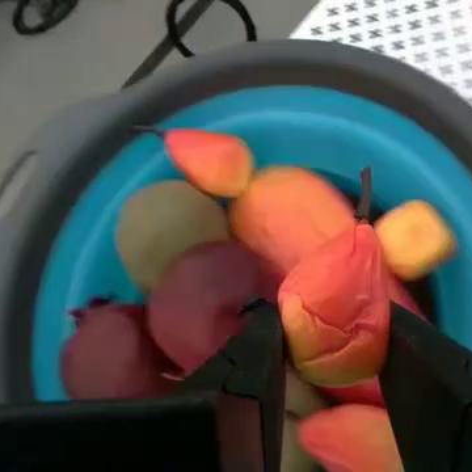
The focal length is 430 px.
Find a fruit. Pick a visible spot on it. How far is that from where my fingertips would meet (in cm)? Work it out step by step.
Where the fingertips would meet: at (332, 314), depth: about 11.0 cm
Fruit: at (172, 218), depth: about 16.9 cm
Forward = object depth - fingertip depth = 16.9 - 11.0 = 5.9 cm
Right of the fingertips: about -5.8 cm
Down from the fingertips: about -2.8 cm
Distance = sqrt(forward^2 + right^2 + down^2) = sqrt(5.9^2 + (-5.8)^2 + (-2.8)^2) = 8.7 cm
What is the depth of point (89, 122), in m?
0.17
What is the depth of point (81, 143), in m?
0.17
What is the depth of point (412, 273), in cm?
15.2
